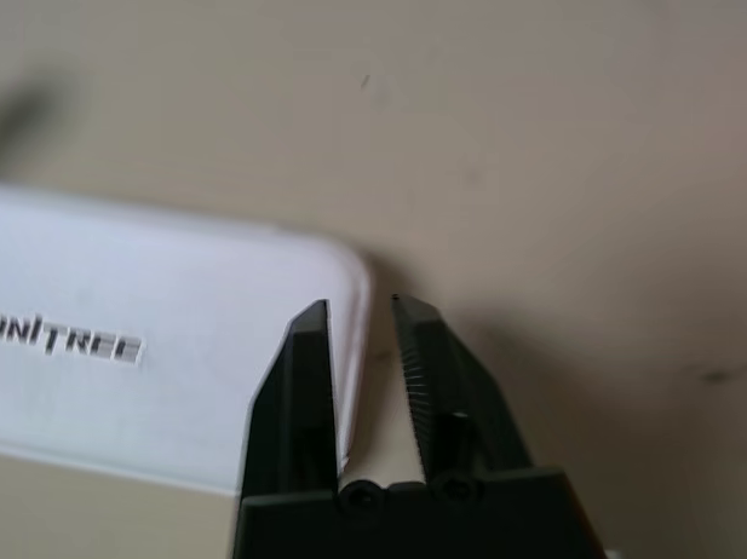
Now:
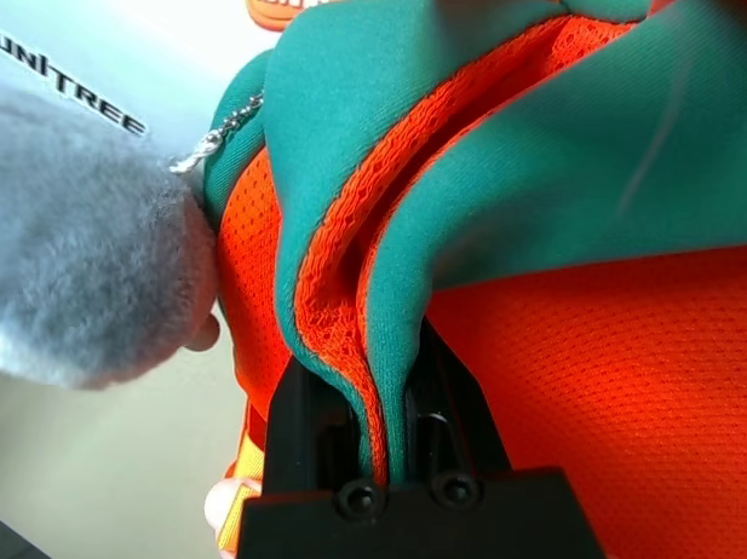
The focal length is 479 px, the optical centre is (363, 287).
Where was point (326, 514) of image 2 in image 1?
on the gripper
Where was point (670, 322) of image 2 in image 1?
out of view
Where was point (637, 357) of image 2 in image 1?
out of view
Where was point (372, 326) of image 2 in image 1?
out of view
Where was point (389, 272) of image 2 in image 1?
out of view
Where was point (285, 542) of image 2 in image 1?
on the gripper
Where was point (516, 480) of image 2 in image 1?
on the gripper
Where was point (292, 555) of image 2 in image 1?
on the gripper
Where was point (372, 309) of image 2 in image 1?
out of view
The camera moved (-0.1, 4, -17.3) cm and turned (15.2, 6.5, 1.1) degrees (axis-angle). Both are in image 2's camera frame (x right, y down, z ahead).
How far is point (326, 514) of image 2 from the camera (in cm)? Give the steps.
Same point in image 1: it moves with the camera, so can't triangulate
Estimated depth ≈ 6.5 cm
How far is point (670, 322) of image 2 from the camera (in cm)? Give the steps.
Same point in image 1: out of view, so can't triangulate
Estimated depth ≈ 12.2 cm
